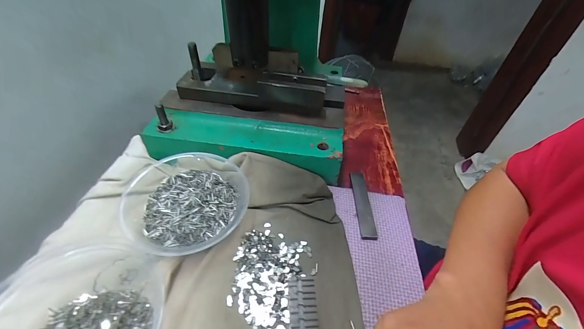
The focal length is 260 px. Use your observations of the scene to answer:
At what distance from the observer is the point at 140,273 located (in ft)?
0.83

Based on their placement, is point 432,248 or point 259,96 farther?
point 432,248

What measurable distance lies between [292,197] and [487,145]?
1.46m

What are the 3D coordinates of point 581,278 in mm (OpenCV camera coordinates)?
(189, 75, 171)

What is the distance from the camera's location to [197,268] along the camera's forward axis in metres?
0.26

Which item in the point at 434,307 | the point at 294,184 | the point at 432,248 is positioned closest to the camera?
the point at 434,307

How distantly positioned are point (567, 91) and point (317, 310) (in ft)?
5.06

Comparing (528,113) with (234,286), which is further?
(528,113)

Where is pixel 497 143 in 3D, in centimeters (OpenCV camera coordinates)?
(104.8, -10.9, 133.2)

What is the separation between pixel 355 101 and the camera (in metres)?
0.53

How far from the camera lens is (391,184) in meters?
0.36

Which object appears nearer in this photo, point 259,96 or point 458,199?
point 259,96

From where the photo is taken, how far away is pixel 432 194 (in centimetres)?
130.8

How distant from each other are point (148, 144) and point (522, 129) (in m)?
1.60

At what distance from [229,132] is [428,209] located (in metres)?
1.18

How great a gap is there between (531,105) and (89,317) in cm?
162.5

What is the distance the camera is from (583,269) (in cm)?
17.1

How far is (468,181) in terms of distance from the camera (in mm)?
1389

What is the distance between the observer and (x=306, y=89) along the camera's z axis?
1.056ft

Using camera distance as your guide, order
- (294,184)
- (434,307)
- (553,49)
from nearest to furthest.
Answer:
(434,307) < (294,184) < (553,49)

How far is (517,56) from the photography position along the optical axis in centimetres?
113.8

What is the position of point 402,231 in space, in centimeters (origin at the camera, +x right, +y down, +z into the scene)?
(12.8, 7.7, 30.2)

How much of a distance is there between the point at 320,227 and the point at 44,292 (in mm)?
272
